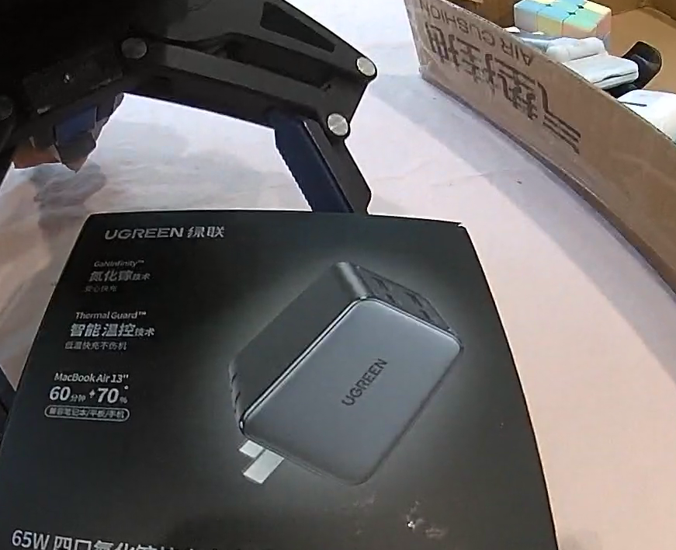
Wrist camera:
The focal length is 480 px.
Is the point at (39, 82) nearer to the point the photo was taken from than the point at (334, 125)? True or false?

true

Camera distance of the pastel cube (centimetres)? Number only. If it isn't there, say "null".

27.5

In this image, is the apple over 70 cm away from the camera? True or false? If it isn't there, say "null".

null

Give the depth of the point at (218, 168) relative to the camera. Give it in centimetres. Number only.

23.6

